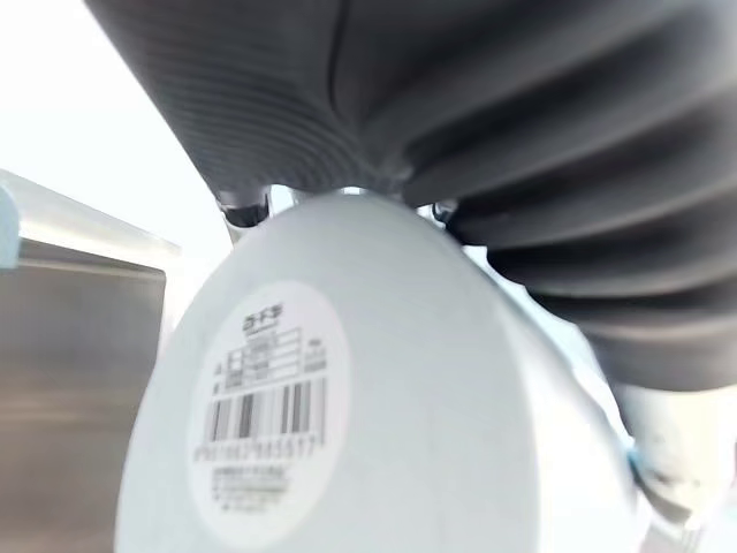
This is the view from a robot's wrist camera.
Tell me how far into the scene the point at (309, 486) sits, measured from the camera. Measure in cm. Approximately 4.9 cm.
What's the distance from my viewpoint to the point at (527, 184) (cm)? Approximately 4.9 cm.
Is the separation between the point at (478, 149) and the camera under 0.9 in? No.
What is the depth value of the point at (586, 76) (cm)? Approximately 3.8 cm.
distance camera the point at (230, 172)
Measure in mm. Approximately 74 mm.
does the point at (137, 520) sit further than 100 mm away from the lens No.
